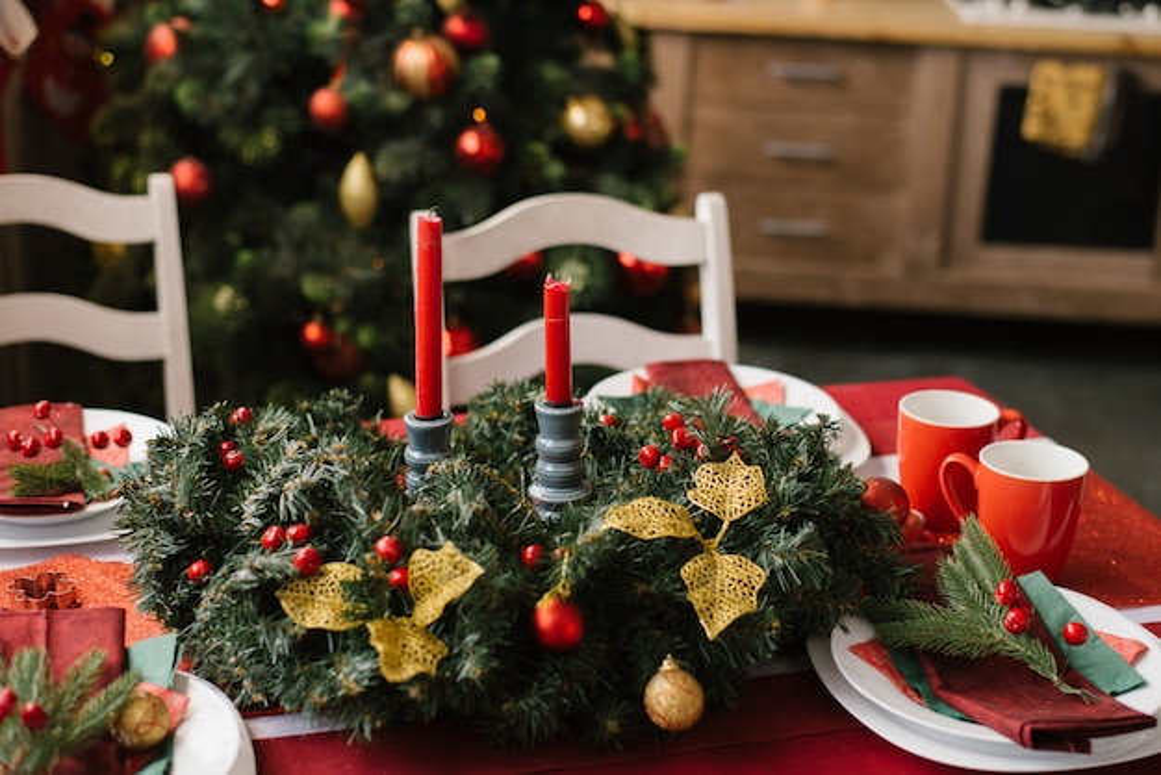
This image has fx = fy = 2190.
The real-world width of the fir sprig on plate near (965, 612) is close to 9 cm.
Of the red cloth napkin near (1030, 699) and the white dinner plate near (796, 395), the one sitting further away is the white dinner plate.
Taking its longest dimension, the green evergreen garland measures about 55 cm.
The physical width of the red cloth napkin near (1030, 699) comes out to 8 cm.
